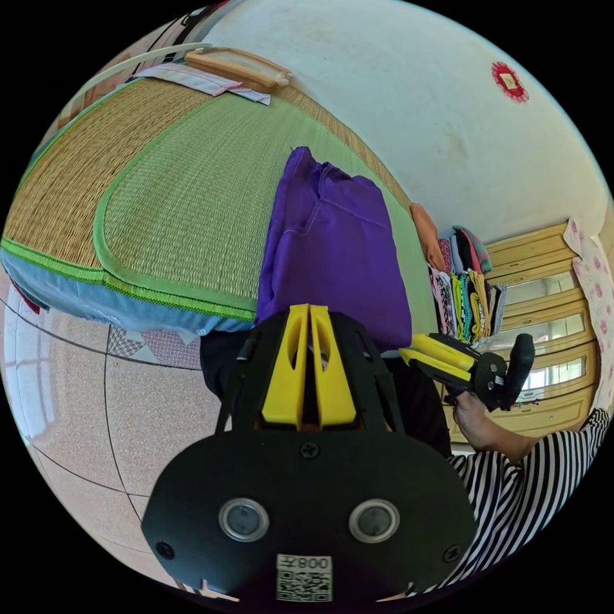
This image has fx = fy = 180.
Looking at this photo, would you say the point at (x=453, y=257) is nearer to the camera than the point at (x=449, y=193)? No.
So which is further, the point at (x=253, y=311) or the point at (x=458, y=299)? The point at (x=458, y=299).
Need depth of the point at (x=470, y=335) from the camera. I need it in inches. 40.1 inches.
